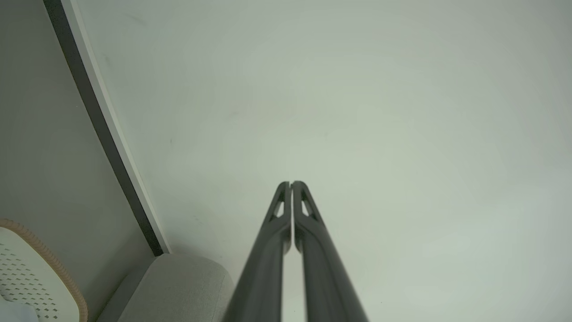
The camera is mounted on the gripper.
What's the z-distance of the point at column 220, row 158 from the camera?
Depth: 61.8cm.
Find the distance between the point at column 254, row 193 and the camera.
Somewhere near 68.0cm.
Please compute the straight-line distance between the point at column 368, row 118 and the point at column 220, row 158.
Around 41.2cm, point to point.
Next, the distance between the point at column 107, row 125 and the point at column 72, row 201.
Best guess: 20.7cm.
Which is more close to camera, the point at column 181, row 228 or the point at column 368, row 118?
The point at column 368, row 118 is nearer the lens.
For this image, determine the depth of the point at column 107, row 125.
Somewhere near 56.1cm.
